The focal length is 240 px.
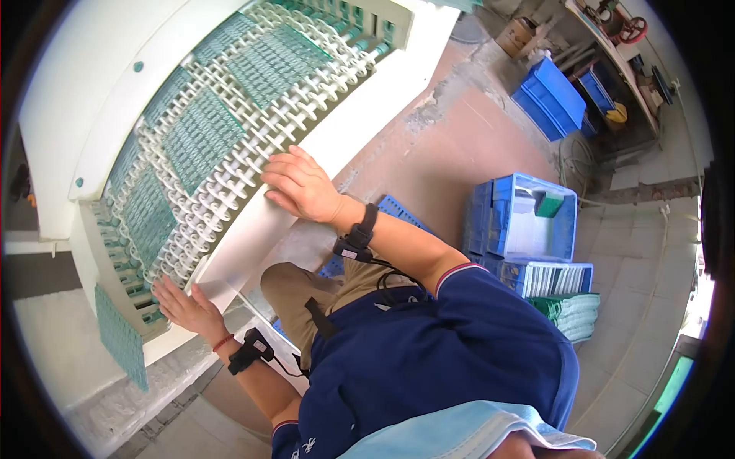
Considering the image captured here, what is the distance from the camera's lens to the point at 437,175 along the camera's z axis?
4.135 feet

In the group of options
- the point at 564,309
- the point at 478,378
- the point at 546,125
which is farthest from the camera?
the point at 546,125

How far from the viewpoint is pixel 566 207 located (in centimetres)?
84.8

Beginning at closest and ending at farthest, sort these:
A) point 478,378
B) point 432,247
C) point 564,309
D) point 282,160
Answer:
point 478,378, point 282,160, point 432,247, point 564,309

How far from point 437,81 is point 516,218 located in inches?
39.22

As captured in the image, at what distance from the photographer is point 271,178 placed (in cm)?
31.9

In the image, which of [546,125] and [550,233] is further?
[546,125]

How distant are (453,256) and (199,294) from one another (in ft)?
1.428

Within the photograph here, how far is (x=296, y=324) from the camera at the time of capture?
54.6cm

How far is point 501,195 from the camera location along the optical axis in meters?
0.853

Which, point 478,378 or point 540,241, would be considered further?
point 540,241

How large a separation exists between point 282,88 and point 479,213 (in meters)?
0.966

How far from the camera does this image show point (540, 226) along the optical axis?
3.018ft

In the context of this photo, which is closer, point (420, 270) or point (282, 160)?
point (282, 160)

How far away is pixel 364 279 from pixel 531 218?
901mm

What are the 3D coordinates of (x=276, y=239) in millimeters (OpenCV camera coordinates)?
(-221, 45, 586)

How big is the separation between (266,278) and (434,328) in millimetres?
594

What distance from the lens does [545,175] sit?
1261mm

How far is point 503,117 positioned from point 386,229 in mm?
1454

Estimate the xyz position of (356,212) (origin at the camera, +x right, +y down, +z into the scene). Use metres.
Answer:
(-0.008, -0.015, 0.382)

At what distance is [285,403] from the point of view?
1.051 ft

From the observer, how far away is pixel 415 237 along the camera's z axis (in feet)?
1.195

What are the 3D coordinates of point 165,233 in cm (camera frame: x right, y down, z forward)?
(-35.8, 2.2, 31.9)
